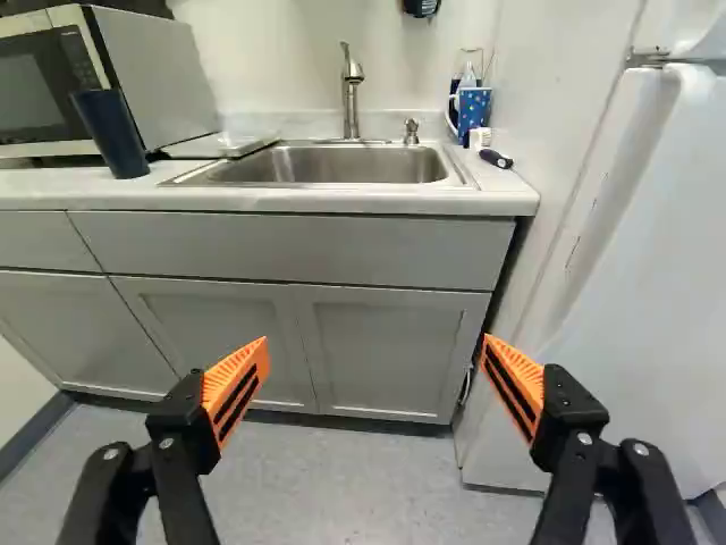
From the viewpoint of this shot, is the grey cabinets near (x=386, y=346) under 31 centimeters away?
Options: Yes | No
No
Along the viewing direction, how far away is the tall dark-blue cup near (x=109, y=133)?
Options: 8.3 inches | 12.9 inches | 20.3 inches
20.3 inches
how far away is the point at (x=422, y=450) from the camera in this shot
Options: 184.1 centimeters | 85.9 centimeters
85.9 centimeters
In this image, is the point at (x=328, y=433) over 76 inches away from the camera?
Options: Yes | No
No
